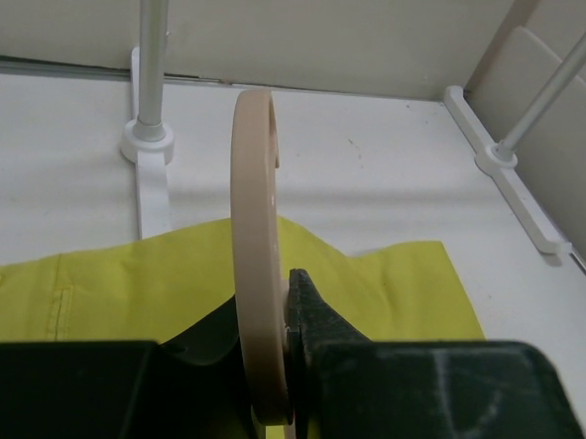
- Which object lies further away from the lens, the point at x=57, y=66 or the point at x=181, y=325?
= point at x=57, y=66
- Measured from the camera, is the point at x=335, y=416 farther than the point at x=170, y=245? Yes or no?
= no
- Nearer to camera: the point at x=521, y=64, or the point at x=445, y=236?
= point at x=445, y=236
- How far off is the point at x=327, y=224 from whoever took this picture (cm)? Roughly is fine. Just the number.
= 46
